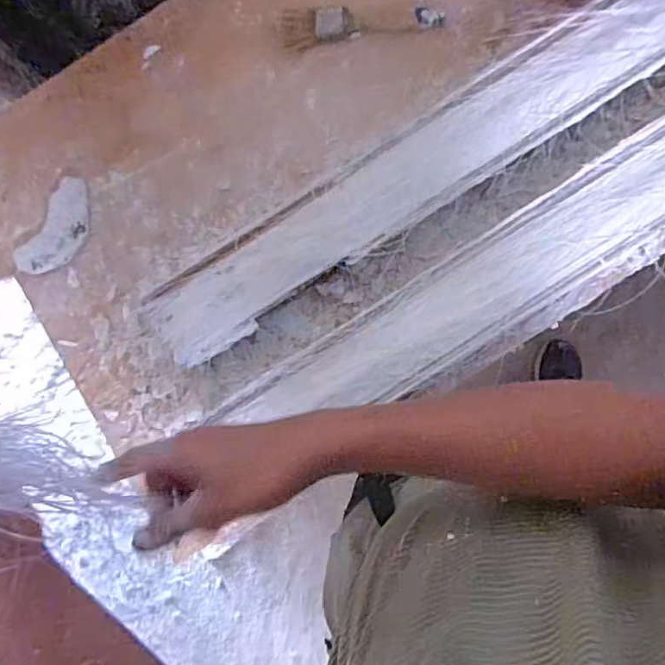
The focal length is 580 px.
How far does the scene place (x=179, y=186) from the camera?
723 mm

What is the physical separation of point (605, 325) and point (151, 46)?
1.243 m

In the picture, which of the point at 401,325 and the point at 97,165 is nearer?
the point at 401,325

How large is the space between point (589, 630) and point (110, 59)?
30.33 inches

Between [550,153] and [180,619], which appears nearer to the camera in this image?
[550,153]

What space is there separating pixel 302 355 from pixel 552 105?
0.382 metres

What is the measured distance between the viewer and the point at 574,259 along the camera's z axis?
0.614m

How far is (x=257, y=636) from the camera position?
4.839 feet

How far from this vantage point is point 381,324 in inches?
24.73

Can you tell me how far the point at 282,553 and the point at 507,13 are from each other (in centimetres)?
129.0

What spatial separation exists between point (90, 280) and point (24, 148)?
19.1 cm

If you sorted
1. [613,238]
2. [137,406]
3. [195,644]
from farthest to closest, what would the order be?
[195,644] → [137,406] → [613,238]

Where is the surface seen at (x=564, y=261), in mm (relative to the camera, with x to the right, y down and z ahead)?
(248, -75, 615)

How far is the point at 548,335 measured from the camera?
1.407 metres

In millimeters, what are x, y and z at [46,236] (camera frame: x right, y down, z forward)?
(-346, -116, 710)

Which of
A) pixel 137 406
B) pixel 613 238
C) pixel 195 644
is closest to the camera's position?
pixel 613 238

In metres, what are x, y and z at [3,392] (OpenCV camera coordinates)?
(-0.882, 0.163, 1.567)

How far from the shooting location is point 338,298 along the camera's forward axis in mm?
672

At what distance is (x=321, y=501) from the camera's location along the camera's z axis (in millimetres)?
1490

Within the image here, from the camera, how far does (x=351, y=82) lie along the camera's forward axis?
71.3cm

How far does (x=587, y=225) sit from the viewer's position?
0.609 meters

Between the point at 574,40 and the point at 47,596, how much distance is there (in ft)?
2.301
